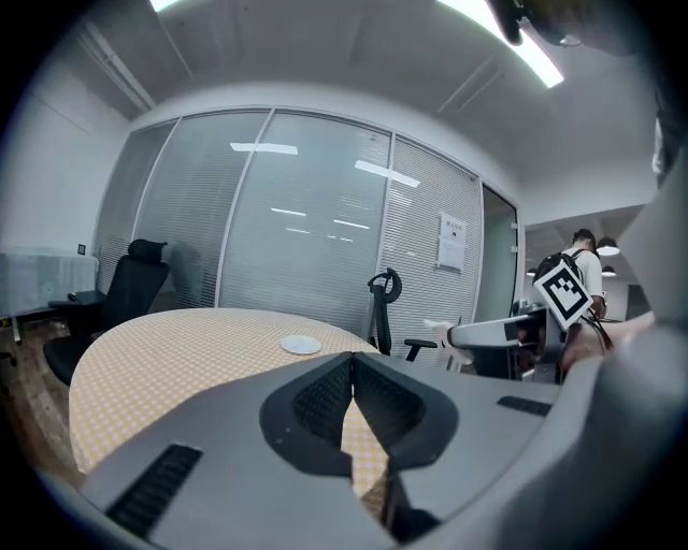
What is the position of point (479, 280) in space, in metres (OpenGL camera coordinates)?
(1.342, -0.070, -1.356)

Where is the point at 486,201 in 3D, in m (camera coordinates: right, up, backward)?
(1.612, 0.836, -1.425)

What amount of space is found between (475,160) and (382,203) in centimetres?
148.3

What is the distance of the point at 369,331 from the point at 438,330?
1033mm

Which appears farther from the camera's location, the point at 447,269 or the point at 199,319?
the point at 447,269

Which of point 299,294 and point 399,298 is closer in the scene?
point 299,294

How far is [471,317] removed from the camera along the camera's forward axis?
4.435ft

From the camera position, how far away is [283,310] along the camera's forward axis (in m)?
1.045

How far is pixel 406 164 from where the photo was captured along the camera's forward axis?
1205 mm

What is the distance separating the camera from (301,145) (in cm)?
104.4

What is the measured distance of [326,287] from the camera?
3.597ft

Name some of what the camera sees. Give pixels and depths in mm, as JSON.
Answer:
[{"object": "plate", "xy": [301, 346], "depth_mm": 553}]

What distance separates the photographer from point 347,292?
1124 mm

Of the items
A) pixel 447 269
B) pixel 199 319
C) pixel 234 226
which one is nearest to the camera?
pixel 199 319

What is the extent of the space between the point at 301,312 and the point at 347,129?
1524mm

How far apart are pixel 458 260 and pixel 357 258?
960 mm

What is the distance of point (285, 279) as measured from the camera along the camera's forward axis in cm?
104.7

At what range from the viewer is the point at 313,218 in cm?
107.3
